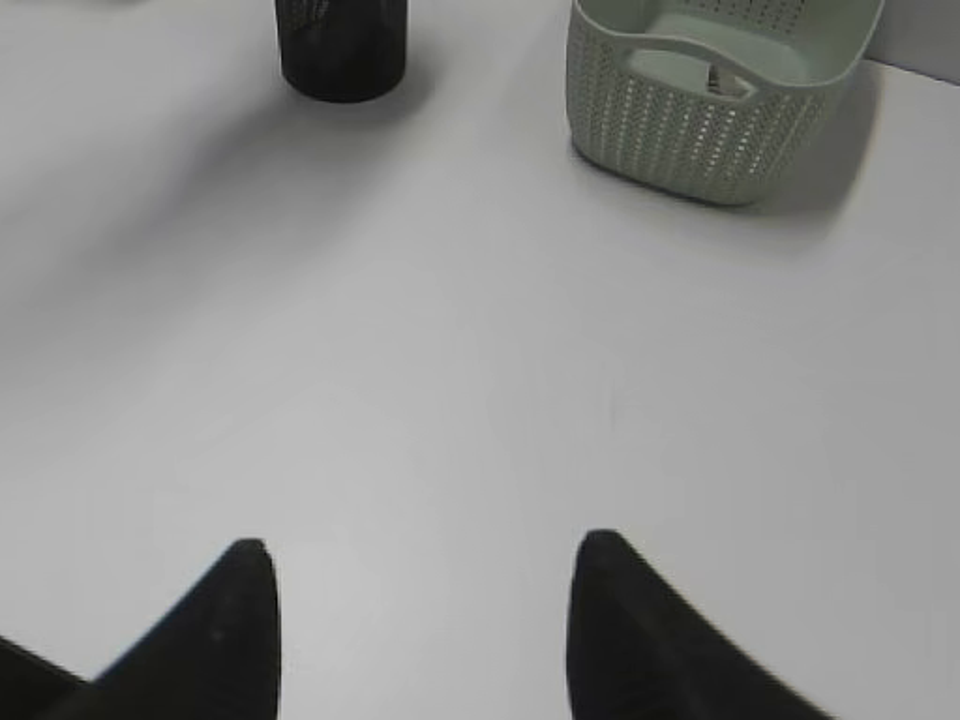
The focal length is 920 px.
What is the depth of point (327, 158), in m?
0.525
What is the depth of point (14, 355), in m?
0.435
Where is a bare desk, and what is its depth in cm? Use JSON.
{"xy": [435, 374], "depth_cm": 43.9}
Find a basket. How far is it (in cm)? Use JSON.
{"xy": [687, 134], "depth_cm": 47.8}
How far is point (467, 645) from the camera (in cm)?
36.2
